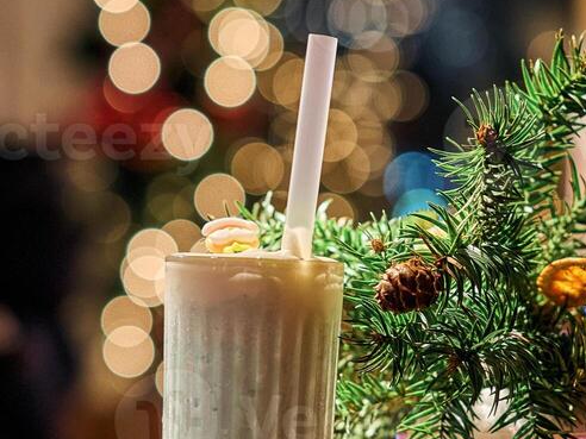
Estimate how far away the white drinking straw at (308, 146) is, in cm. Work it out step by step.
Opposite edges: (323, 35), (295, 257)
Actual size ≈ 9.2 cm
Size in the image = √((323 − 295)² + (257 − 35)²) = 224 px
Focal length ≈ 4330 px
Depth = focal length × actual size / size in the image = 4330 × 9.2 / 224 = 177.8 cm
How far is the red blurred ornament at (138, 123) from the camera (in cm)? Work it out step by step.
Opposite edges: (85, 107), (179, 107)
Actual size ≈ 12.2 cm
Size in the image = 179 − 85 = 94 px
Depth = focal length × actual size / size in the image = 4330 × 12.2 / 94 = 562.0 cm
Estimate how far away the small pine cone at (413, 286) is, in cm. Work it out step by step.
Opposite edges: (376, 286), (443, 286)
Actual size ≈ 2.7 cm
Size in the image = 443 − 376 = 67 px
Depth = focal length × actual size / size in the image = 4330 × 2.7 / 67 = 174.5 cm
